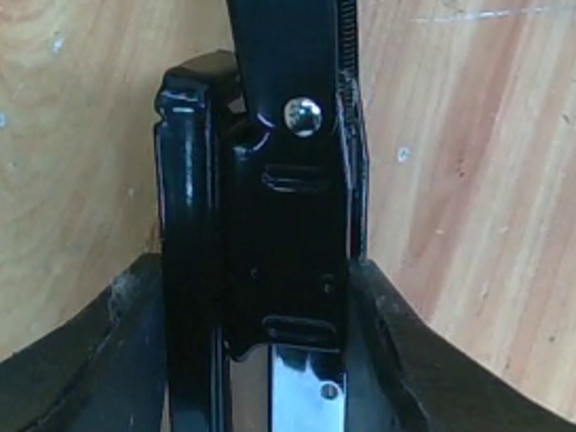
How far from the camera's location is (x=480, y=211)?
7.70 inches

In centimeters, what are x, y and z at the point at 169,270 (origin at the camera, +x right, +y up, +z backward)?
(-2.0, -0.9, -13.7)

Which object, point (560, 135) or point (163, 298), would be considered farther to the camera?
point (560, 135)

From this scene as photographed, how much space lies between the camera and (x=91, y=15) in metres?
0.14

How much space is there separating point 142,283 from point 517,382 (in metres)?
0.13

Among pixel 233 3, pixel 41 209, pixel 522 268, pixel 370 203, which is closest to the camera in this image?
pixel 233 3

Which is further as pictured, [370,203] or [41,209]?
[370,203]

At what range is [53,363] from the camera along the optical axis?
95mm

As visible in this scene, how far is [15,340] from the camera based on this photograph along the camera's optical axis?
0.515 feet

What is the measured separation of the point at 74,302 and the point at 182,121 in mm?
51

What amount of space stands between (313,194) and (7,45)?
2.32 inches

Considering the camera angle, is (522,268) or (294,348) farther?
(522,268)

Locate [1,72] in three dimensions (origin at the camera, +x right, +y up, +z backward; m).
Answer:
(-0.049, 0.025, -0.140)

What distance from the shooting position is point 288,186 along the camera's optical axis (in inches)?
5.18

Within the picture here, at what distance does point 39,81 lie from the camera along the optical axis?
5.66 inches

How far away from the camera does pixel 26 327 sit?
15.7cm

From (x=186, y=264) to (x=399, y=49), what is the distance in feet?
0.23

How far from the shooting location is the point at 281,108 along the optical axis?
0.13 meters

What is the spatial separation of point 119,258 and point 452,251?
80 millimetres

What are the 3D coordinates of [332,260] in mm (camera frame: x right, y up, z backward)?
(7, -7, -135)

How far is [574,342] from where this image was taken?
0.734ft

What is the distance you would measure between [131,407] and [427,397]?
4.7cm

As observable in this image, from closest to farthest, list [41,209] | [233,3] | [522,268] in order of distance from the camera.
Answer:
[233,3]
[41,209]
[522,268]
